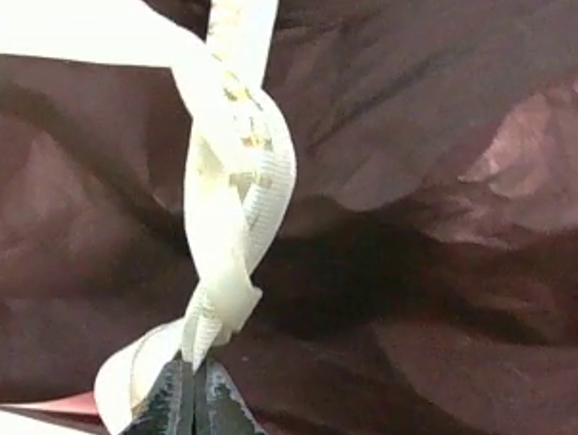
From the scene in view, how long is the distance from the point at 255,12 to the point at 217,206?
0.182 feet

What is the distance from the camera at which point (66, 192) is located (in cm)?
21.1

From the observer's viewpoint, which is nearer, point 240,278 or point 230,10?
point 240,278

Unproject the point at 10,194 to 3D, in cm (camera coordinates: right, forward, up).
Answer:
(-8.3, 21.7, 0.7)

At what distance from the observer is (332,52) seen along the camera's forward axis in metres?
0.198

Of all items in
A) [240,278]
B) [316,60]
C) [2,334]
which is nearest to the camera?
[240,278]

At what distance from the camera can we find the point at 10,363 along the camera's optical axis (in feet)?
0.708

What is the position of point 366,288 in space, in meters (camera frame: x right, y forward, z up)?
(0.019, 0.189, -0.018)

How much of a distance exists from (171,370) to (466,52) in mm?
102

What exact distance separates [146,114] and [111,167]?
0.76 inches

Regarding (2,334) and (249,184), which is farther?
(2,334)

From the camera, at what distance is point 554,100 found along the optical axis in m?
0.172

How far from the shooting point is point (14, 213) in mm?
216

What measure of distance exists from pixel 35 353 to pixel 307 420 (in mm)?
84

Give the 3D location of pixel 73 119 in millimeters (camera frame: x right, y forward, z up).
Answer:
(-60, 205, 27)

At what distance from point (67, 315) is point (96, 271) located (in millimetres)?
17

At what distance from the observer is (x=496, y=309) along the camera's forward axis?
181 millimetres

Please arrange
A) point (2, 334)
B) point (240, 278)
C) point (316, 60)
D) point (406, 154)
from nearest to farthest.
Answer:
point (240, 278)
point (406, 154)
point (316, 60)
point (2, 334)

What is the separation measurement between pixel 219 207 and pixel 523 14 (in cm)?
8.3

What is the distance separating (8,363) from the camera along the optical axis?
0.216 m

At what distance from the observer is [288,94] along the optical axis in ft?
0.648

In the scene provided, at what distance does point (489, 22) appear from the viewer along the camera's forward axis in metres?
0.184

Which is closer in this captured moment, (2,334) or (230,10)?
(230,10)
